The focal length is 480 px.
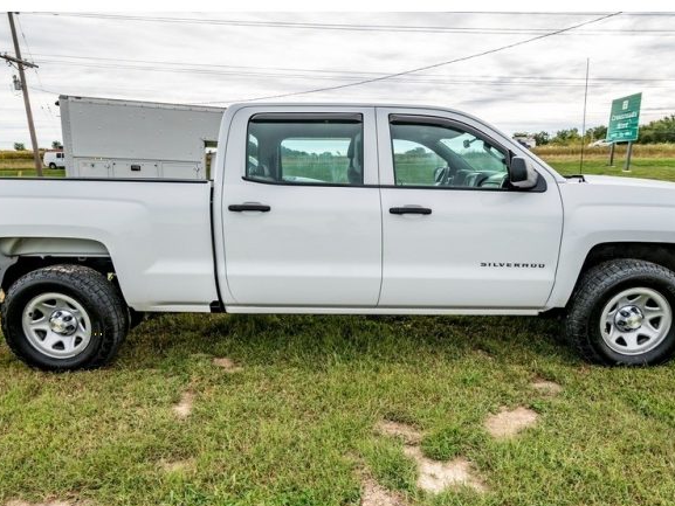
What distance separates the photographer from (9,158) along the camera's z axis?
4685 centimetres

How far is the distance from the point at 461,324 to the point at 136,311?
2822mm

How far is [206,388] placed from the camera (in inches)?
127

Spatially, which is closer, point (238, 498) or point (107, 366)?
point (238, 498)

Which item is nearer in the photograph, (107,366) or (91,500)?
(91,500)

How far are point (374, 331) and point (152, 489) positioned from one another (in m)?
2.36

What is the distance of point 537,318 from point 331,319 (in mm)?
1989

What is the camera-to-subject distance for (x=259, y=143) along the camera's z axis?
11.5 ft

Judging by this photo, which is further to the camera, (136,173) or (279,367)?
(136,173)

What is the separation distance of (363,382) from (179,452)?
49.7 inches

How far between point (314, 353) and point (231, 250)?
3.48 feet

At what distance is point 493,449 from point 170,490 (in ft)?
5.41

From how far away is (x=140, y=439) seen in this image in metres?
2.61

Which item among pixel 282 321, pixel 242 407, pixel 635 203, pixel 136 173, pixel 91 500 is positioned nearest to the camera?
pixel 91 500

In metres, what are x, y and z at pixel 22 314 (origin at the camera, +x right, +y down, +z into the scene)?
(-2.22, 0.44, 3.33)

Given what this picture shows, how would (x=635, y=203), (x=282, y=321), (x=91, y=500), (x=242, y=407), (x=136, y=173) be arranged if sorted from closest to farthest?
(x=91, y=500), (x=242, y=407), (x=635, y=203), (x=282, y=321), (x=136, y=173)

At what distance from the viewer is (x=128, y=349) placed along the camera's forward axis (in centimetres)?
386

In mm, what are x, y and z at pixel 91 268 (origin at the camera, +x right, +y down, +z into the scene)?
(-1844, 115, 3580)

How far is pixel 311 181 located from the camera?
135 inches

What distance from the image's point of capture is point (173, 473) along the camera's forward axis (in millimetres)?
2303

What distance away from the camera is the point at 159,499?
216 centimetres

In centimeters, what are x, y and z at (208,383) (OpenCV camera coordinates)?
(-89, 91, 329)

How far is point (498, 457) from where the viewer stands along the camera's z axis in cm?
249
